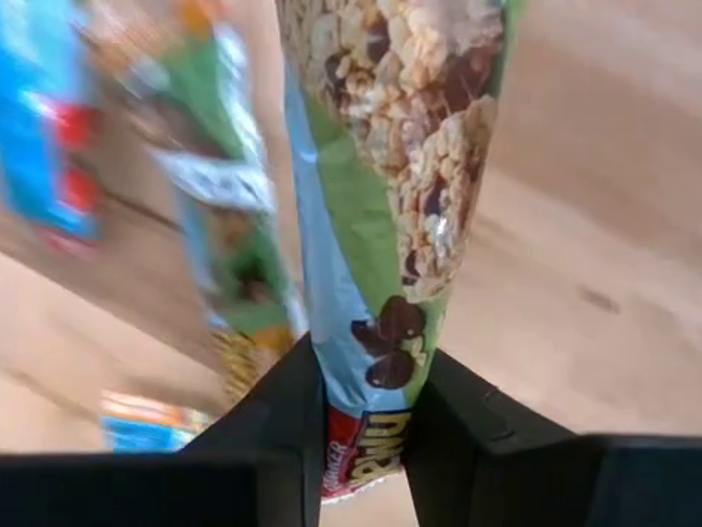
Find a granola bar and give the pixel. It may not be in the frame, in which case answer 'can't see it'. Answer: (385, 173)
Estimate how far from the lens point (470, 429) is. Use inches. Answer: ~2.5 in
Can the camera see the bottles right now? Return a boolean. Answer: false
